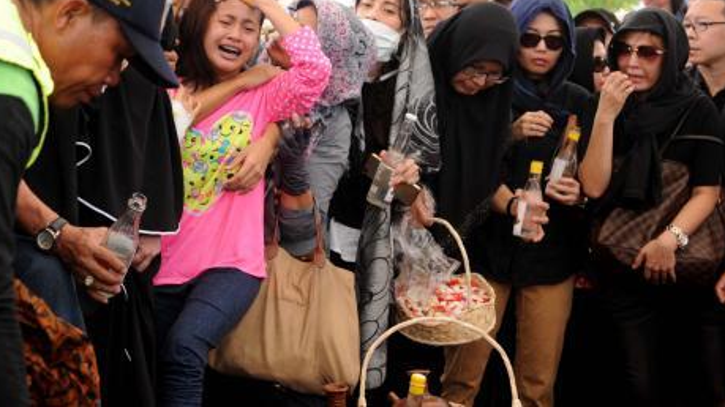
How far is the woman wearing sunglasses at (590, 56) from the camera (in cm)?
632.0
